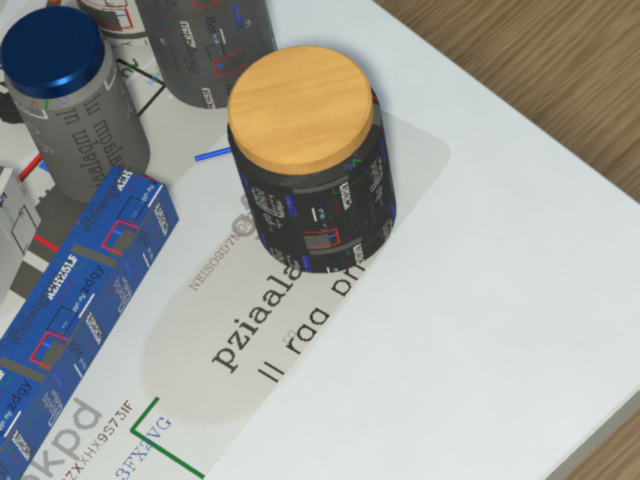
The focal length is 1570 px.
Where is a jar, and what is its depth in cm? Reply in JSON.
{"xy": [72, 99], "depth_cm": 91.8}
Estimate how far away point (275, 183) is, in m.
0.875
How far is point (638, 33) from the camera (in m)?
2.095
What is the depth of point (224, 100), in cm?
102.3
